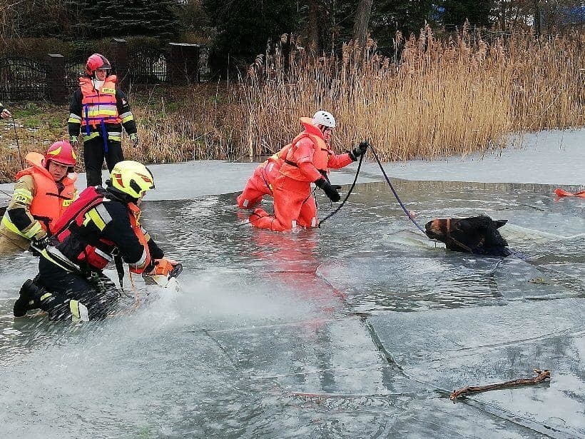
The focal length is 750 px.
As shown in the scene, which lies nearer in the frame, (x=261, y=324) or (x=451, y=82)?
(x=261, y=324)

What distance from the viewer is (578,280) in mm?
5238

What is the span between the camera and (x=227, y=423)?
324 cm

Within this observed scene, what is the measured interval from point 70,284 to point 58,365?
918 mm

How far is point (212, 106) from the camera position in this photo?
60.3ft

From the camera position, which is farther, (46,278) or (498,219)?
(498,219)

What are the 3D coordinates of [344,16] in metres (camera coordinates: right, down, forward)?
(1.65, -6.39, 23.64)

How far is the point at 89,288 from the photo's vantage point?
4.77m

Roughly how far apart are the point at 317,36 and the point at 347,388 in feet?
61.6

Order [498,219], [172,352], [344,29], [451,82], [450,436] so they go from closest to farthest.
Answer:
[450,436], [172,352], [498,219], [451,82], [344,29]

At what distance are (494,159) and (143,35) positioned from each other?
51.3ft

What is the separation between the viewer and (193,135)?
594 inches

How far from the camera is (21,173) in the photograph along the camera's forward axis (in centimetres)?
611

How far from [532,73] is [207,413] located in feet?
37.8

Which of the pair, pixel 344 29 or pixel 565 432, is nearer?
pixel 565 432

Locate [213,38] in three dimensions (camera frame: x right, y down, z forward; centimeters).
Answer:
(-263, -606, 2512)

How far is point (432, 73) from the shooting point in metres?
11.7

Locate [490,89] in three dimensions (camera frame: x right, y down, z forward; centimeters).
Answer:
(309, -203, 1173)

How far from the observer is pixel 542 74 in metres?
13.3

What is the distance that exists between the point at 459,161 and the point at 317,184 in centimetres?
506

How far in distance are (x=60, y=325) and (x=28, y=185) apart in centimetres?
181

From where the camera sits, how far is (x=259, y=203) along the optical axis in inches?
335

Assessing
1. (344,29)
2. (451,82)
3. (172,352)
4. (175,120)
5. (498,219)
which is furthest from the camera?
(344,29)
